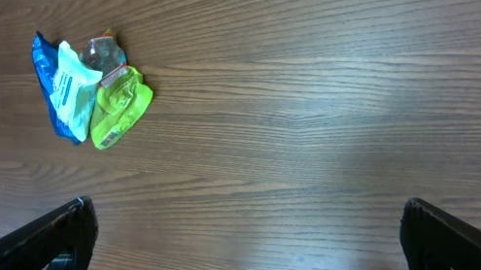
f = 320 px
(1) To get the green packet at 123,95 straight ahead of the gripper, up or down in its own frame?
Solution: down
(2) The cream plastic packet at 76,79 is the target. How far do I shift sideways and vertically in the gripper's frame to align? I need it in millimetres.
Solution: left by 239 millimetres; down by 85 millimetres
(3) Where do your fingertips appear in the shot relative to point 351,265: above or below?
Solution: above
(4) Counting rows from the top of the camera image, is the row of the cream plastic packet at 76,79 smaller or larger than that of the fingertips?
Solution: smaller
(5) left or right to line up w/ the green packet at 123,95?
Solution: left
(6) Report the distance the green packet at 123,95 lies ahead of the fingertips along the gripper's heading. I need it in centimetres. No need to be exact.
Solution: 35 centimetres
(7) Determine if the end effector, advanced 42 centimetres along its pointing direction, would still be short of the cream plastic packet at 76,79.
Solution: no
